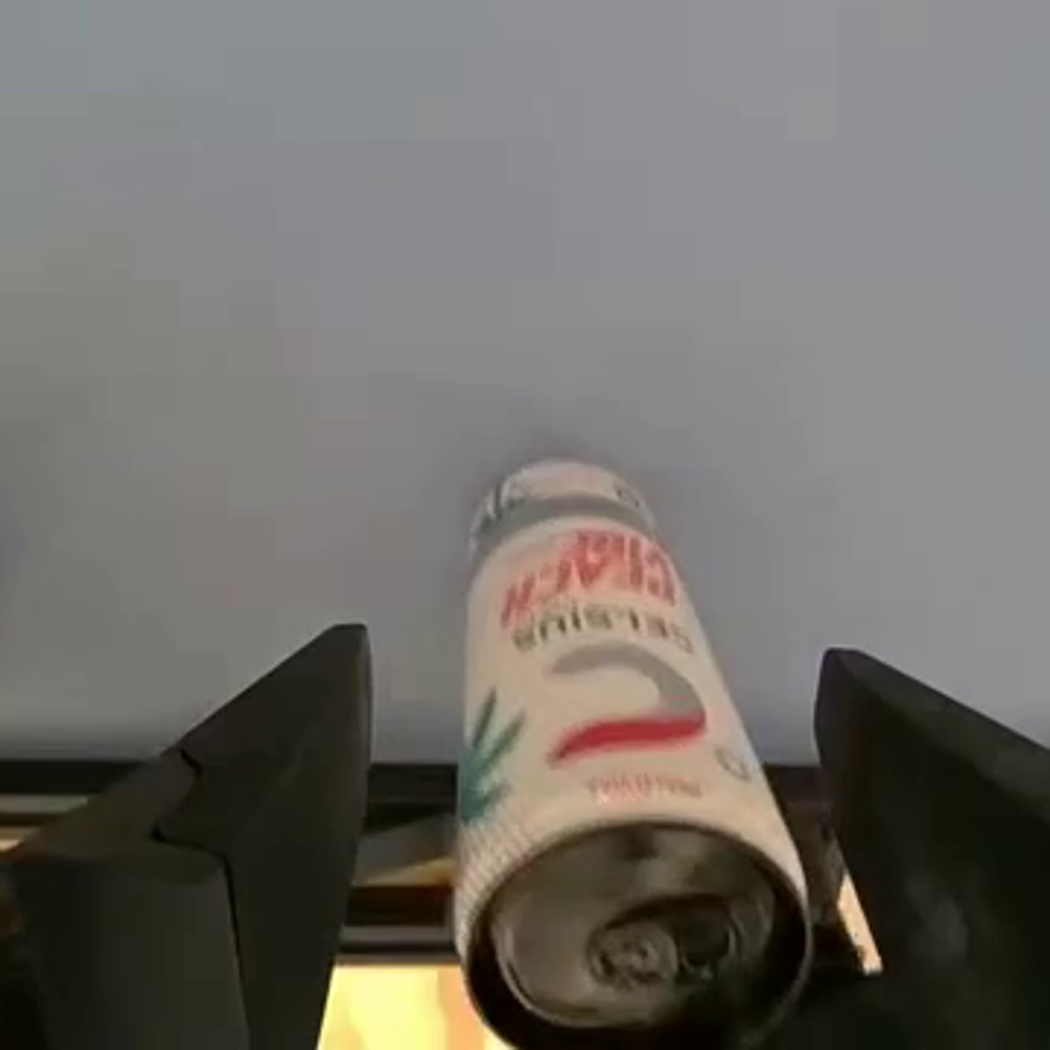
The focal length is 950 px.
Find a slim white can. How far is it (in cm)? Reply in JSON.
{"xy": [634, 934], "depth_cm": 14.2}
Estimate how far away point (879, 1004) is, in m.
0.209
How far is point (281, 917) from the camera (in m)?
0.074
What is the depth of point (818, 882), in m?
0.274
